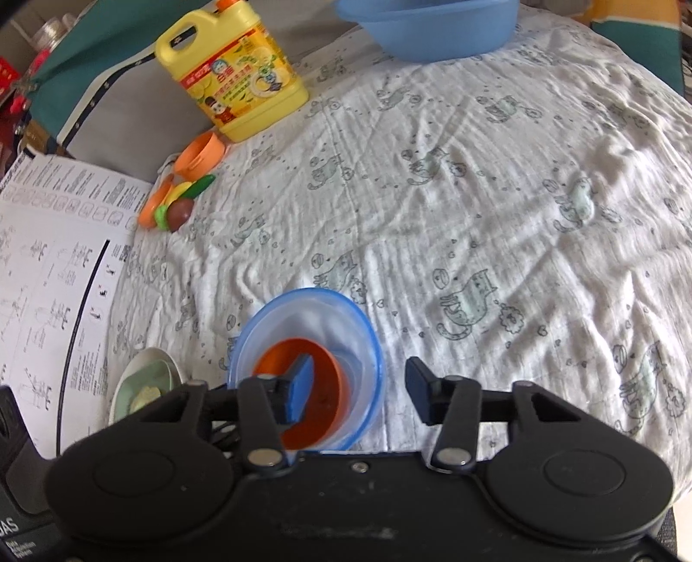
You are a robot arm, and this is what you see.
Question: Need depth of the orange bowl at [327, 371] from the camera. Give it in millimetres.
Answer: Approximately 147 millimetres

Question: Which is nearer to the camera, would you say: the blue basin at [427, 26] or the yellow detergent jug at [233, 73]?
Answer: The blue basin

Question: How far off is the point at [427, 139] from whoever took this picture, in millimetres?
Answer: Approximately 274 millimetres

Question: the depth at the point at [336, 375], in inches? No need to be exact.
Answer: Approximately 6 inches

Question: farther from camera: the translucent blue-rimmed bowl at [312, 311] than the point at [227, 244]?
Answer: No

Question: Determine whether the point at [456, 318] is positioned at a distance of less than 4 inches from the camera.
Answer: No

